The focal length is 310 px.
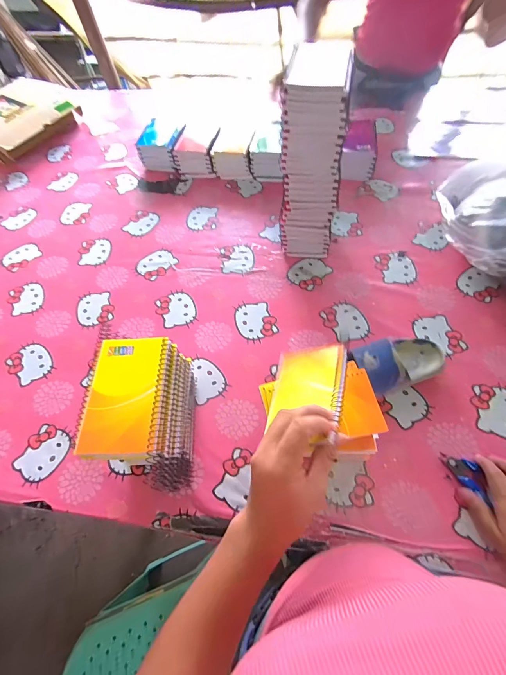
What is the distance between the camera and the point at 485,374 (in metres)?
0.493

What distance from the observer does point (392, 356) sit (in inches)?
17.88

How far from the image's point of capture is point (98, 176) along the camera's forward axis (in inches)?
32.71

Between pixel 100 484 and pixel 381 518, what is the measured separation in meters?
0.399

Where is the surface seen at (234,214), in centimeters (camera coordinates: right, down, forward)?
(-4.4, -28.9, 72.3)

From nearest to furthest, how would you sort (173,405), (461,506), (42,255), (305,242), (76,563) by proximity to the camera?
(173,405) < (461,506) < (305,242) < (42,255) < (76,563)

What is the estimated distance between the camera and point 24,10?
138.8 centimetres

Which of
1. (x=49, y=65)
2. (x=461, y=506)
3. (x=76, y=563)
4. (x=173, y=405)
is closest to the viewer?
(x=173, y=405)

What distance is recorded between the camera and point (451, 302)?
0.571 meters

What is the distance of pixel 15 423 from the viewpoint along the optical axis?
0.512 meters

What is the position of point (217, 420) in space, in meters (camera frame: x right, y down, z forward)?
(-0.057, 0.132, 0.489)

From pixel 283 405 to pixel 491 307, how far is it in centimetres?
46.5

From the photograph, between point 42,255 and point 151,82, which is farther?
point 151,82

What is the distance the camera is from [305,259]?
635 mm

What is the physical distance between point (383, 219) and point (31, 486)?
0.819m

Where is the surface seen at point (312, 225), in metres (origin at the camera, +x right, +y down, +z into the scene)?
(0.112, -0.210, 0.581)

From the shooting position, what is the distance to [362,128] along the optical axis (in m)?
0.717

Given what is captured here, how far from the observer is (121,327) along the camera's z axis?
0.585 meters

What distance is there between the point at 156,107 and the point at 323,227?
32.93 inches

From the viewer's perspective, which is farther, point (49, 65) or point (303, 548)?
point (49, 65)

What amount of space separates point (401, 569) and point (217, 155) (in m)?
0.843

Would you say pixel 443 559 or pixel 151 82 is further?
pixel 151 82

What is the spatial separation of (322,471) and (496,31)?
3.998 ft
